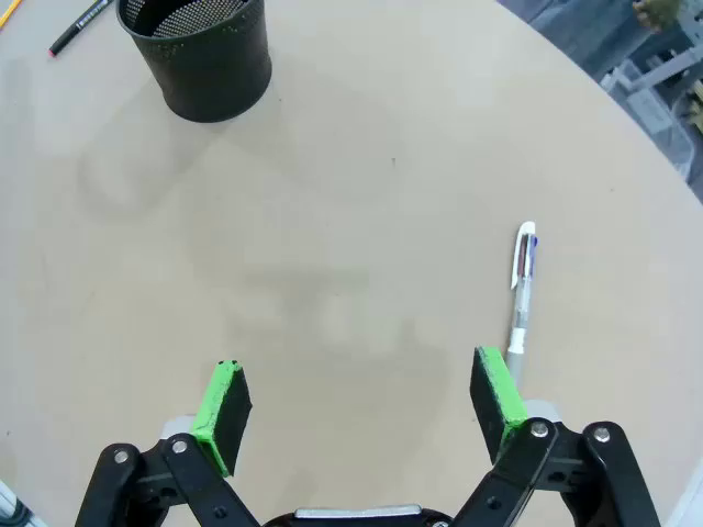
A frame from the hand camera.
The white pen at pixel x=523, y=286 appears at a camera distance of 10.4 inches.
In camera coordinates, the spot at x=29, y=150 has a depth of 8.8 inches.
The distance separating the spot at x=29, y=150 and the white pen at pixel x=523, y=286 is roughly 15.1 inches.
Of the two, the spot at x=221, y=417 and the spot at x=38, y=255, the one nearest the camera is the spot at x=221, y=417.
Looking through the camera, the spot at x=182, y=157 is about 9.5 inches away.
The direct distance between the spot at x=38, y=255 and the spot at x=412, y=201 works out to 10.5 inches.
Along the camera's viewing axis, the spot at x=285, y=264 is 9.6 inches out.
